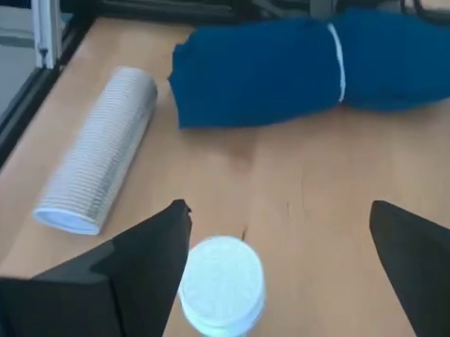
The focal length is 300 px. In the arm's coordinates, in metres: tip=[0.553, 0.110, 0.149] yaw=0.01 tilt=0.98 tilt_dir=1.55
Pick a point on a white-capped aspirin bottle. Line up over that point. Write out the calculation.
White-capped aspirin bottle: pixel (222, 283)
Going straight down, the gripper lands at: (261, 305)
Offset right in the picture ≈ -0.024 m
Offset up in the picture ≈ -0.008 m, after correcting for the viewing angle (in raw pixels, the point is above the landing spot)
Picture right, in the arm's axes = (cos(yaw), sin(yaw)) = (cos(0.01), sin(0.01)) = (1.000, 0.010)
Picture up, in the arm's axes = (-sin(yaw), cos(yaw)) = (-0.010, 1.000)
Move = offset right * picture right + offset up * picture up = -0.024 * (1.000, 0.010) + (-0.008) * (-0.010, 1.000) = (-0.024, -0.008) m
Goal = tip + move = (0.553, 0.110) + (-0.024, -0.008) = (0.529, 0.102) m
Distance to move = sqrt((-0.024)^2 + (-0.008)^2) = 0.025 m
Lined up before the move (within 0.02 m)? 0.025 >= 0.02, so no
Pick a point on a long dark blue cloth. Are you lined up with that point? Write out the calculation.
Long dark blue cloth: pixel (333, 61)
Going straight down, the gripper lands at: (261, 305)
Offset right in the picture ≈ 0.071 m
Offset up in the picture ≈ 0.212 m
Picture right, in the arm's axes = (cos(yaw), sin(yaw)) = (cos(0.01), sin(0.01)) = (1.000, 0.010)
Picture up, in the arm's axes = (-sin(yaw), cos(yaw)) = (-0.010, 1.000)
Move = offset right * picture right + offset up * picture up = 0.071 * (1.000, 0.010) + 0.212 * (-0.010, 1.000) = (0.069, 0.213) m
Goal = tip + move = (0.553, 0.110) + (0.069, 0.213) = (0.622, 0.323) m
Distance to move = sqrt(0.069^2 + 0.213^2) = 0.224 m
Lined up (within 0.02 m)? 0.224 >= 0.02, so no
